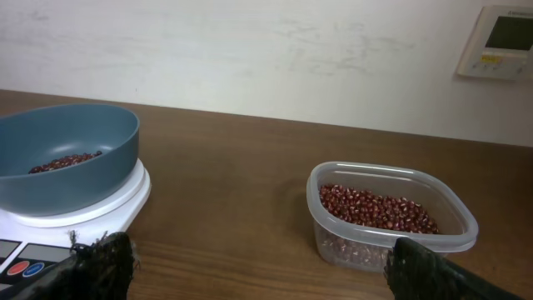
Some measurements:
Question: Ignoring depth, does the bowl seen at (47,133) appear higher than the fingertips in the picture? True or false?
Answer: True.

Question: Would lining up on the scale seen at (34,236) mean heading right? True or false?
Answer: False

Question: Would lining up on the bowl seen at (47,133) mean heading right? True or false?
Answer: False

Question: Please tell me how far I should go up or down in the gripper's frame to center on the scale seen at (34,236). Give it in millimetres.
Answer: The gripper should go 118 mm down.

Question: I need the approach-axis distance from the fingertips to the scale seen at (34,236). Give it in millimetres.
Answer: 133 mm more.

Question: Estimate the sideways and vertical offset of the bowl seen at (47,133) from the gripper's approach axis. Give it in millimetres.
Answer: Go 281 mm left and 53 mm down.

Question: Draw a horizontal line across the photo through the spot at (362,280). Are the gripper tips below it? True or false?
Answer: False.

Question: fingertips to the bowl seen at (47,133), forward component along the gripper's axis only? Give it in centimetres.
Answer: Looks like 24.8 cm.

